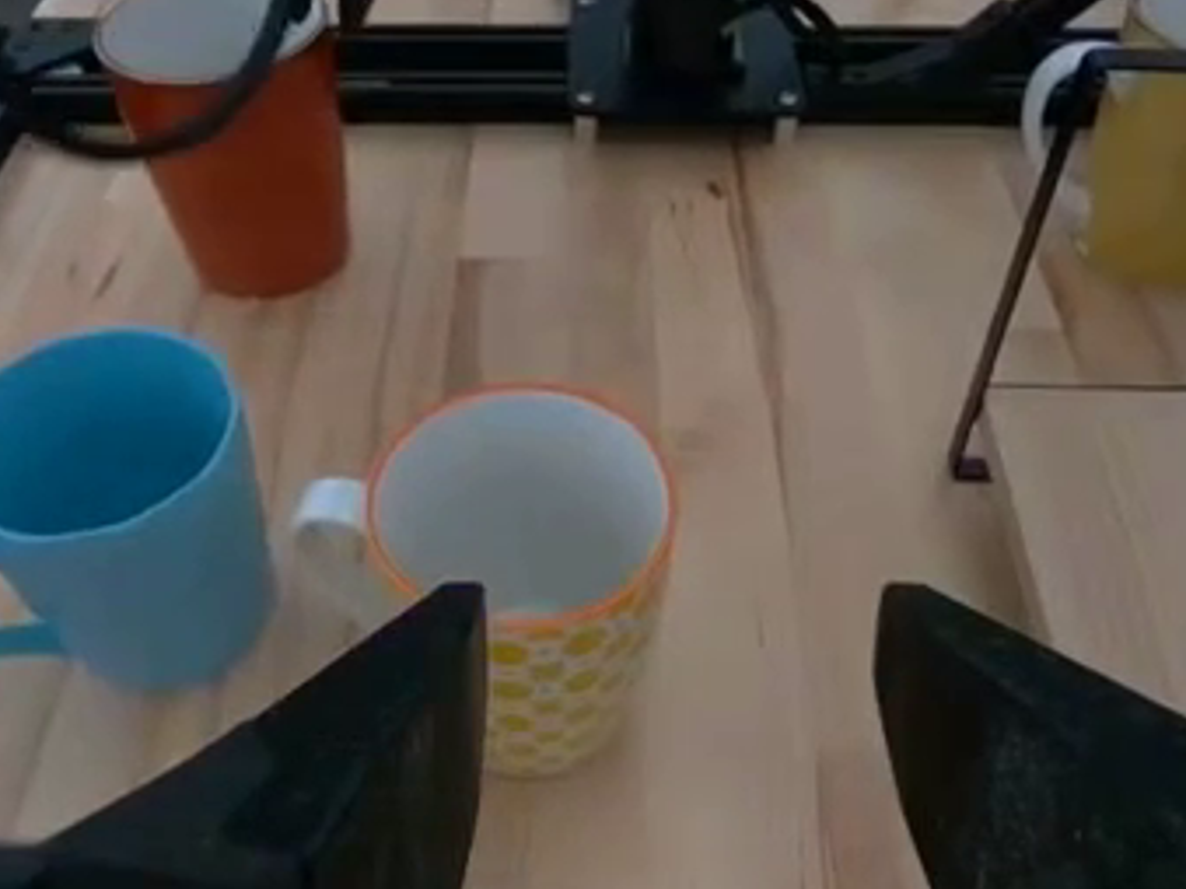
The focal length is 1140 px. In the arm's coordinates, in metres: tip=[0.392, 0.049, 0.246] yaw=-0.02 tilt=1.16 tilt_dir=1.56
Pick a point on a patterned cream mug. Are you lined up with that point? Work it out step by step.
Patterned cream mug: pixel (519, 565)
Spot straight below the gripper: below the picture
Offset right in the picture ≈ -0.038 m
Offset up in the picture ≈ 0.156 m
Picture right, in the arm's axes = (cos(yaw), sin(yaw)) = (cos(-0.02), sin(-0.02)) = (1.000, -0.020)
Picture up, in the arm's axes = (-sin(yaw), cos(yaw)) = (0.020, 1.000)
Move = offset right * picture right + offset up * picture up = -0.038 * (1.000, -0.020) + 0.156 * (0.020, 1.000) = (-0.035, 0.157) m
Target = tip + move = (0.392, 0.049) + (-0.035, 0.157) = (0.357, 0.206) m
Distance to move = sqrt((-0.035)^2 + 0.157^2) = 0.161 m
Lined up (within 0.02 m)? 0.161 >= 0.02, so no
